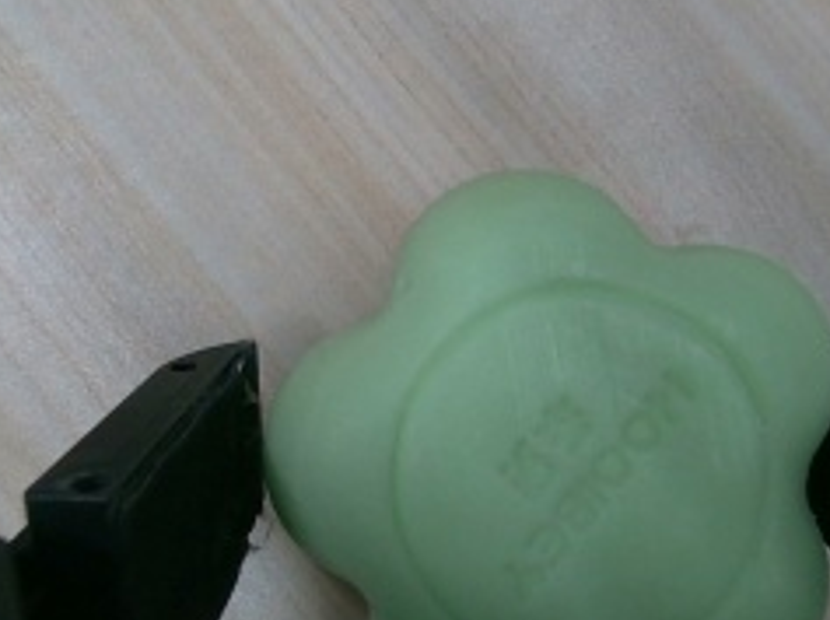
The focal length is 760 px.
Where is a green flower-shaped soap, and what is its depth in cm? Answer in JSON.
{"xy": [541, 439], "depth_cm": 7.7}
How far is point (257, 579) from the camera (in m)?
0.112
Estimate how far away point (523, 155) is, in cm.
11.4
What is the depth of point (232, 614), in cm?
11.1
